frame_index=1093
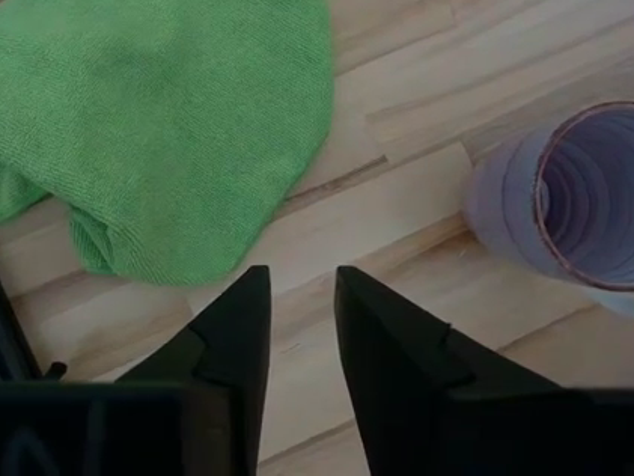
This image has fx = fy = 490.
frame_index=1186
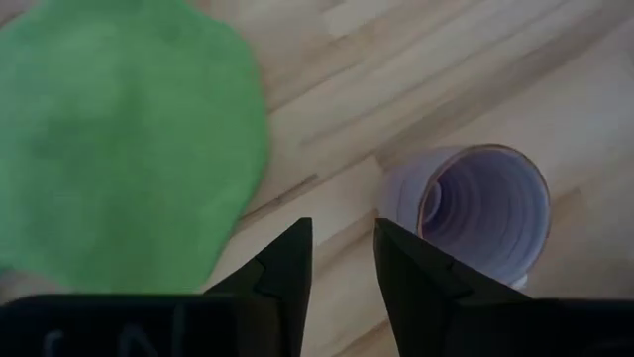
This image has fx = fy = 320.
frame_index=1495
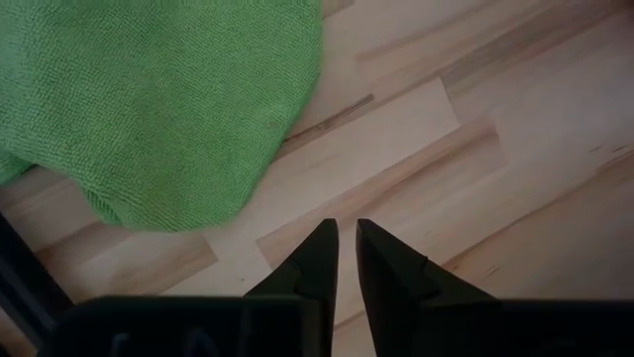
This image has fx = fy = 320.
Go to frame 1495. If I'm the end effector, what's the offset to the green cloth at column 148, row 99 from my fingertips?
In gripper coordinates, the offset from the fingertips to the green cloth at column 148, row 99 is 11.0 cm to the left, 3.7 cm up and 9.4 cm forward.
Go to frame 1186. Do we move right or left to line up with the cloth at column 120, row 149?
Relative to my fingers, the cloth at column 120, row 149 is on my left.
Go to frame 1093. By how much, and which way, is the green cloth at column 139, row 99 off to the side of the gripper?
The lateral move that lines the hand up with the green cloth at column 139, row 99 is 8.3 cm to the left.
